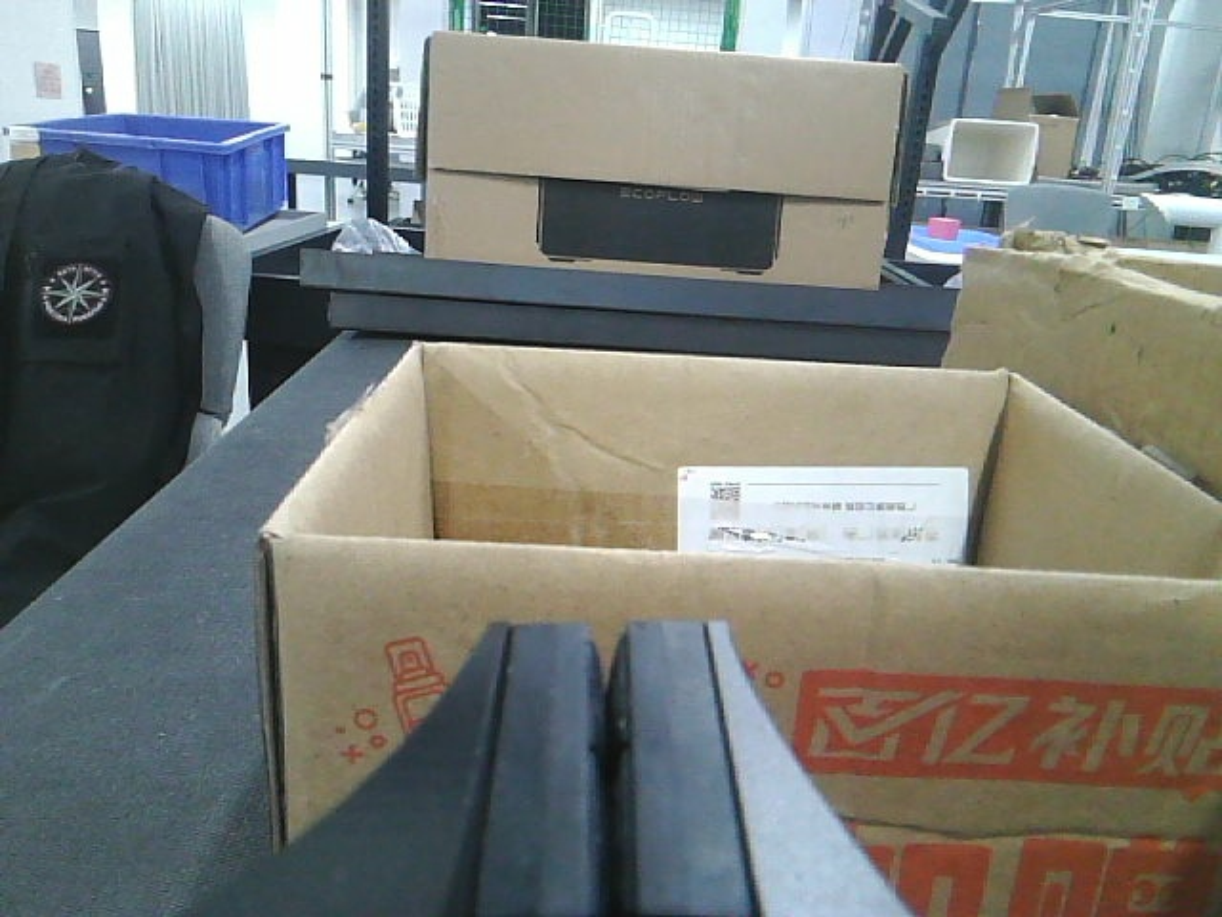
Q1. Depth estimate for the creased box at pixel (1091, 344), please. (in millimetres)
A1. 383

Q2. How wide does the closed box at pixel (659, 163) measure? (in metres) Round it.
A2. 0.21

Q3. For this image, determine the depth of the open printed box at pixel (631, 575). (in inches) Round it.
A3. 8

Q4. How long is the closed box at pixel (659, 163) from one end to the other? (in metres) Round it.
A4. 0.47

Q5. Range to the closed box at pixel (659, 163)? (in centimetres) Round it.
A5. 92

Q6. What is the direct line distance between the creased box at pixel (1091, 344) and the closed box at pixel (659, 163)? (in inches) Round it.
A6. 23

